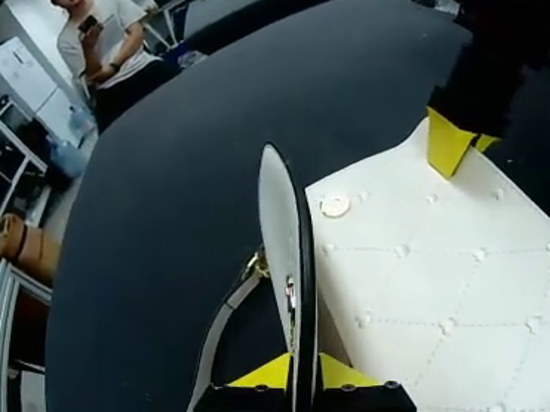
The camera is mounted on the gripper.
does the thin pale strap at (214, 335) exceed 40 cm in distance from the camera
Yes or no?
No.

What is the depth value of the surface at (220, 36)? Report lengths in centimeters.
89.5 cm.

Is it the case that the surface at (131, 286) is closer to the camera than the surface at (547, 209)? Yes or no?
No.

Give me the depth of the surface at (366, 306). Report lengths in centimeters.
13.6 cm.

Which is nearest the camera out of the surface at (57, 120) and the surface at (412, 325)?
The surface at (412, 325).

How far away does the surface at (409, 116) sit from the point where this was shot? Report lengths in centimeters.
25.7 cm.

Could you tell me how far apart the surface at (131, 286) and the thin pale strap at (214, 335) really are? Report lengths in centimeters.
12.4 cm.

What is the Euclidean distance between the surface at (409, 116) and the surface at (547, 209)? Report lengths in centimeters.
14.5 cm.

